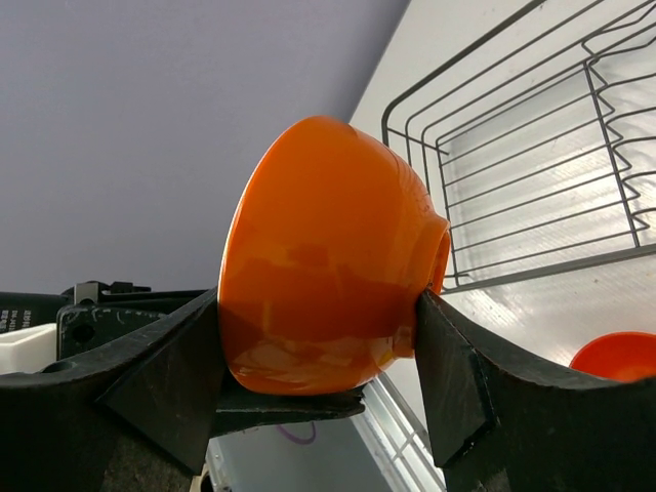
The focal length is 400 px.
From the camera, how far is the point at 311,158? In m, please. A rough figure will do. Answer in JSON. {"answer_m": 0.13}
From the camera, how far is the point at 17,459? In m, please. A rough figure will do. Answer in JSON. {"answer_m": 0.05}
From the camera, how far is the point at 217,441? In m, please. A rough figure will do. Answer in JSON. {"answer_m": 0.96}
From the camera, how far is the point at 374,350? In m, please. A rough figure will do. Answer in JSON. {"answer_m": 0.13}
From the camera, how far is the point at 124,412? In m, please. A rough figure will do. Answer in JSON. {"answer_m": 0.07}
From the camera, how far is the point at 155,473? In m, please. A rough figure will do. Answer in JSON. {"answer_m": 0.08}
